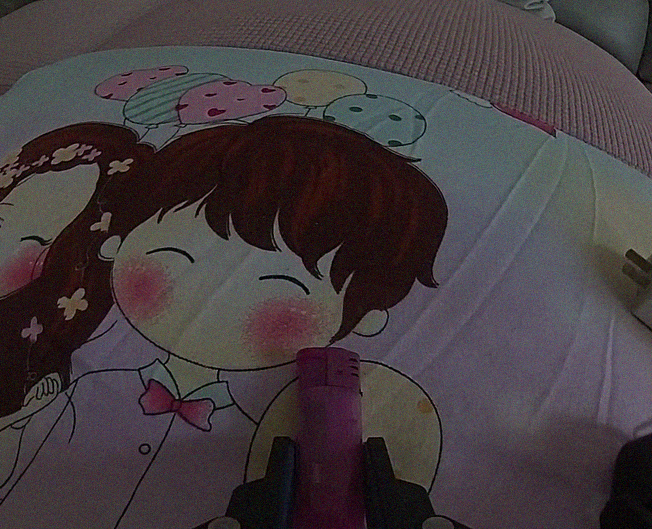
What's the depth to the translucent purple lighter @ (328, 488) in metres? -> 0.101
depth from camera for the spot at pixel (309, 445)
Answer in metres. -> 0.107
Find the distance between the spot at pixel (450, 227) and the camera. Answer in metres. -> 0.173
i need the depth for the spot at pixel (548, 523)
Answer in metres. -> 0.101
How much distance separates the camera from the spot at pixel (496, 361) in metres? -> 0.135
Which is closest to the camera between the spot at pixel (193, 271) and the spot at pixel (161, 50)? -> spot at pixel (193, 271)
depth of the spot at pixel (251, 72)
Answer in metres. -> 0.261
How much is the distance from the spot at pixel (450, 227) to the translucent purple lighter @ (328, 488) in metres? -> 0.118
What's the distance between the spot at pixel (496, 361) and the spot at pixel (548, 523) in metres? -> 0.061
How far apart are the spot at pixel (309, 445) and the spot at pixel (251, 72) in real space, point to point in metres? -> 0.245
